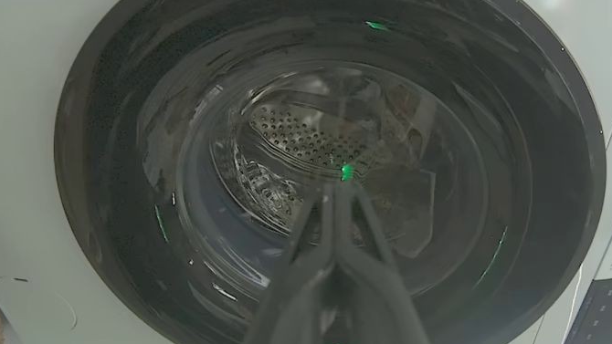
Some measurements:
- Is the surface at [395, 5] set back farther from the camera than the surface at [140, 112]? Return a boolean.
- False
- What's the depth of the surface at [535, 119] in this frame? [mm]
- About 341 mm.
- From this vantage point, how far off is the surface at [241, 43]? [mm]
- About 348 mm.
